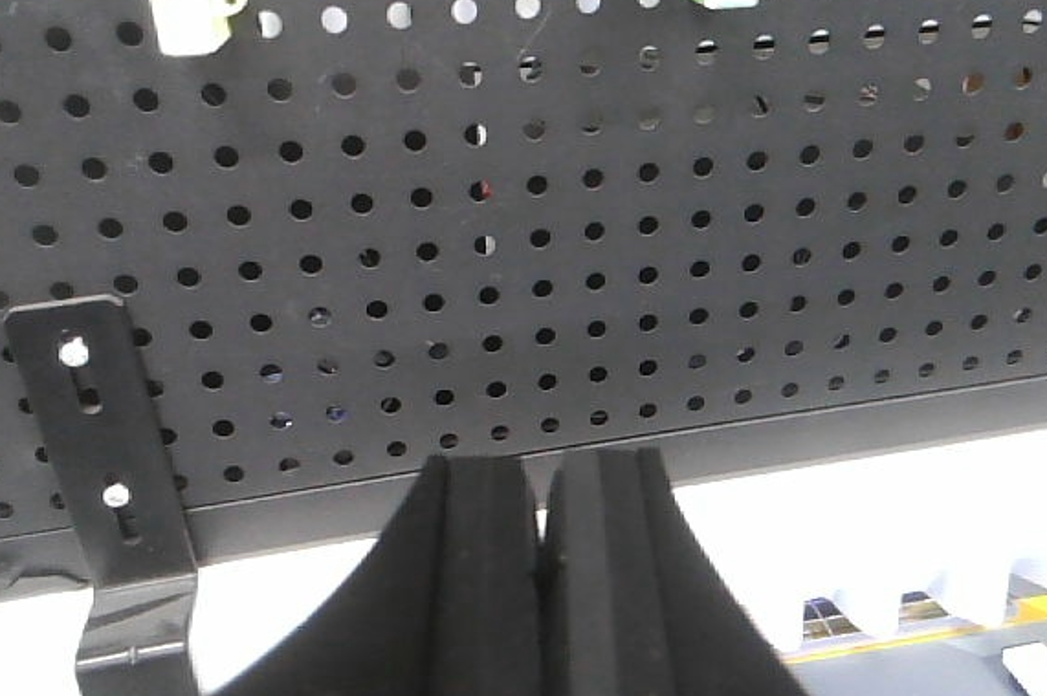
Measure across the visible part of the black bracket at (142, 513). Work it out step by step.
Actual size: about 3.2 cm
Endpoints: (73, 528), (181, 506)
Size in pixels = sqrt((181 - 73)^2 + (528 - 506)^2) = 110 px
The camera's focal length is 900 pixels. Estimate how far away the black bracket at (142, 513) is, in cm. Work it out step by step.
Depth = focal length * actual size / size in pixels = 900 * 3.2 / 110 = 26.2 cm
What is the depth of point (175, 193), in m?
0.24
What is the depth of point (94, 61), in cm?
22.3
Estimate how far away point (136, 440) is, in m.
0.26
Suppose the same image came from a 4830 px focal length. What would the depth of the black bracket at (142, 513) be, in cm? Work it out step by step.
Depth = focal length * actual size / size in pixels = 4830 * 3.2 / 110 = 140.5 cm
